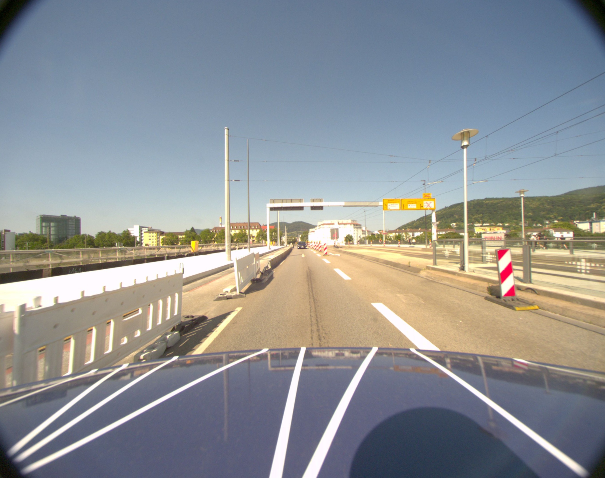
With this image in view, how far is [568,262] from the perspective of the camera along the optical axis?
10.7m

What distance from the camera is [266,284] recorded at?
817 centimetres

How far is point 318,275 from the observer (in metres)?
9.81

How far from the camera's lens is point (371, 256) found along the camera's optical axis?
16.8 m

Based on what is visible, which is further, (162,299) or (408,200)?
(408,200)

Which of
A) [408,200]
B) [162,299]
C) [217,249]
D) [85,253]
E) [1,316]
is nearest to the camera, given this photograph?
[162,299]

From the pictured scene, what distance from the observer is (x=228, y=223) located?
15233mm

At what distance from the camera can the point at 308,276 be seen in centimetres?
955

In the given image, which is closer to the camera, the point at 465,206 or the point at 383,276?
the point at 465,206

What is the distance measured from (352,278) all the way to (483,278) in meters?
4.19

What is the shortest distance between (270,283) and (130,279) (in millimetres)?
5784

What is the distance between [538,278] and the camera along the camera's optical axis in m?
6.25

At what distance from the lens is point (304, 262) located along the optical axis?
15968 millimetres

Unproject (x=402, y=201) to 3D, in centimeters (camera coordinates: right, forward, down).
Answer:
(1675, 3618, -681)

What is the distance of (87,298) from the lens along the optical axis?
6003mm

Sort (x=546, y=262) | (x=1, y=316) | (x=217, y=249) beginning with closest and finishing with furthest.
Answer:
(x=1, y=316) < (x=546, y=262) < (x=217, y=249)

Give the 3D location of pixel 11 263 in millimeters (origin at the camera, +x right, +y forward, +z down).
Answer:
(-10807, 7865, 805)

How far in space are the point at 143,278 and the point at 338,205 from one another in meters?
30.9

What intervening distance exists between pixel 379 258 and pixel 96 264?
16.5m

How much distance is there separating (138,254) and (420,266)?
663 inches

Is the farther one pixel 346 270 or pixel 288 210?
pixel 288 210

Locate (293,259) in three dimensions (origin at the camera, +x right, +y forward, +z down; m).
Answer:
(-0.88, 18.44, 1.56)

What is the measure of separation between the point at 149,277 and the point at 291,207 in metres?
28.6
